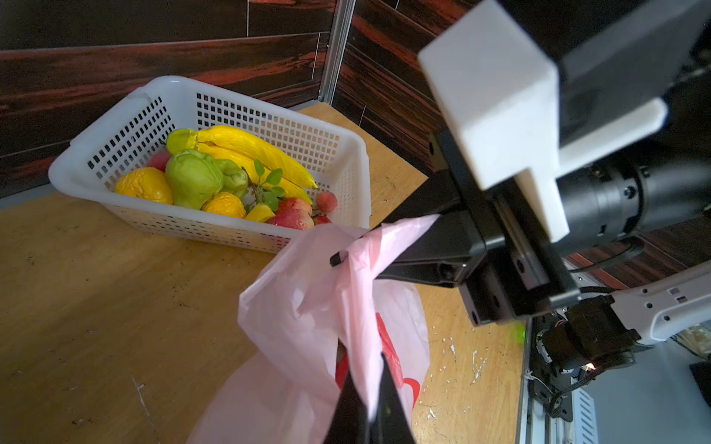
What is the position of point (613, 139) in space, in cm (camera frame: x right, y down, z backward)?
(6.2, -2.1, -6.3)

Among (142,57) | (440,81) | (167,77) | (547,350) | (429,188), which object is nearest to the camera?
(440,81)

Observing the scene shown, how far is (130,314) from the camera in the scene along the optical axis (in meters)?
0.290

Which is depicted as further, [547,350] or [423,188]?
[547,350]

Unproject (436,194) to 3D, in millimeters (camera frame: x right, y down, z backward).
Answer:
(35, -15, -127)

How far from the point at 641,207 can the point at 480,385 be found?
355mm

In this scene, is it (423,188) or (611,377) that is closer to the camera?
(423,188)

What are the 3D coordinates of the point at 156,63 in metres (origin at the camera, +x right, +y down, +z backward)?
(-0.319, -0.231, -0.378)

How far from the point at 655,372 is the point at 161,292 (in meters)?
0.917

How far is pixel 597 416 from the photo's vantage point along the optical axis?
414mm

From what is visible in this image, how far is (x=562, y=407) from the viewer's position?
391mm

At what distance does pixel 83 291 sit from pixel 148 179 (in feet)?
0.453

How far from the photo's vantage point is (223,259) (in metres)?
0.363

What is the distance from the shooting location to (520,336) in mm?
465

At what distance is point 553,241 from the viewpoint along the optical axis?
10.8 cm

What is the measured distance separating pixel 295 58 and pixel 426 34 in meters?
0.312

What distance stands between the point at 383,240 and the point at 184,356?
1.006 ft

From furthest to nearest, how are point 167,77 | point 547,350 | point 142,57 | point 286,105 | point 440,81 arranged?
point 286,105 > point 547,350 > point 167,77 > point 142,57 > point 440,81

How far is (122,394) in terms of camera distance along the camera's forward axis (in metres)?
0.250

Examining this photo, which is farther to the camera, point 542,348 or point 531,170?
point 542,348

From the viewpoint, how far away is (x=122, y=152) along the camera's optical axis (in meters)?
0.325

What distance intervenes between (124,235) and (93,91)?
0.617ft

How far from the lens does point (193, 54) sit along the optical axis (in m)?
0.412
